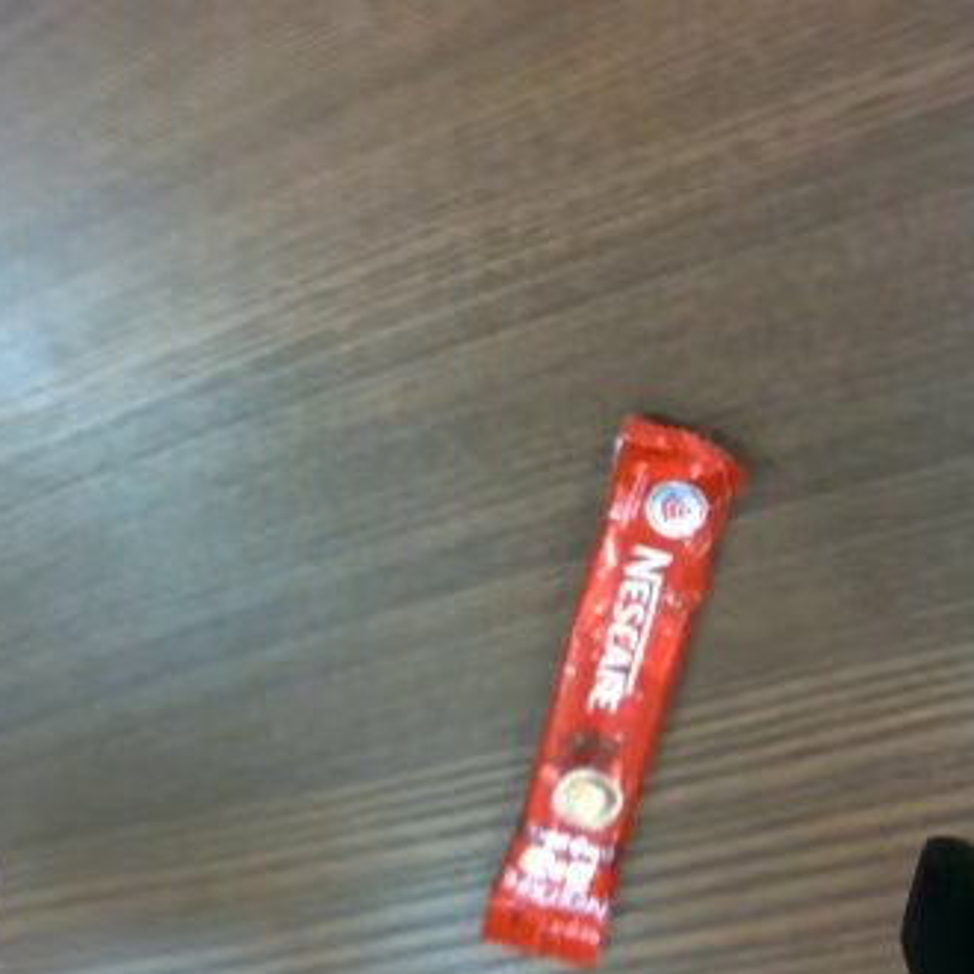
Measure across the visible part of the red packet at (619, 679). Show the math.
Actual size ≈ 15.1 cm
Edges: (541, 955), (689, 433)
Size in the image = √((689 − 541)² + (955 − 433)²) = 543 px
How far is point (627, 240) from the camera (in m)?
0.24
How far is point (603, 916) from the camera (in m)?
0.26
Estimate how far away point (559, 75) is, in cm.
24.0
